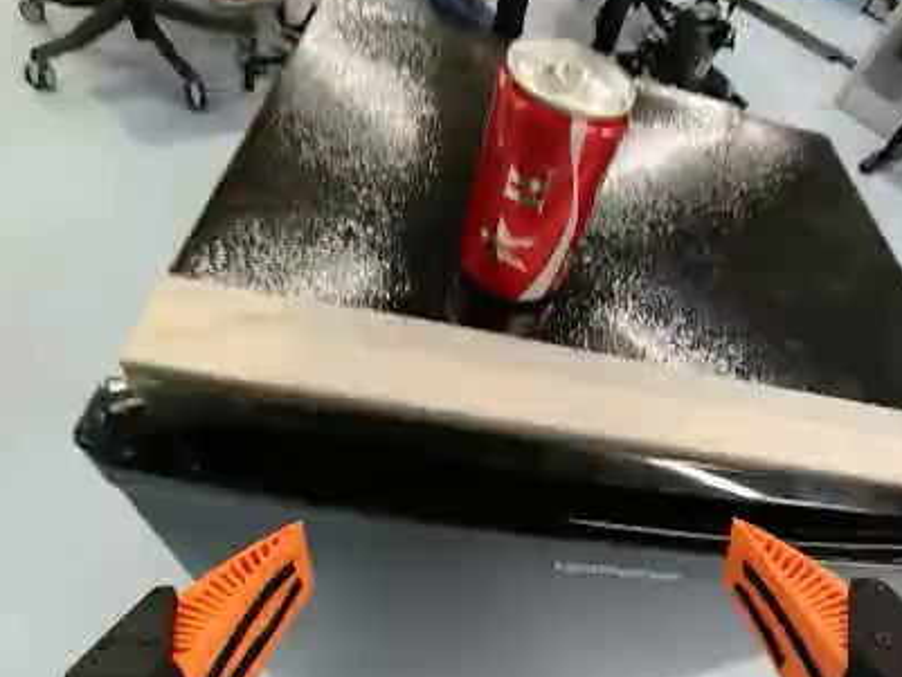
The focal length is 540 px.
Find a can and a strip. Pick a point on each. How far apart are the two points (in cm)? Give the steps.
Can: pixel (543, 187), depth: about 23.0 cm
Strip: pixel (520, 387), depth: about 24.8 cm
Offset in the image plane: about 8.5 cm
Depth offset = 24.8 - 23.0 = 1.8 cm
Distance = sqrt(offset in the image plane^2 + depth offset^2) = sqrt(8.5^2 + 1.8^2) = 8.7 cm
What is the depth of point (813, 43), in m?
3.512
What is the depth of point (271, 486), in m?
0.214
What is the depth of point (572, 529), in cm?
24.2
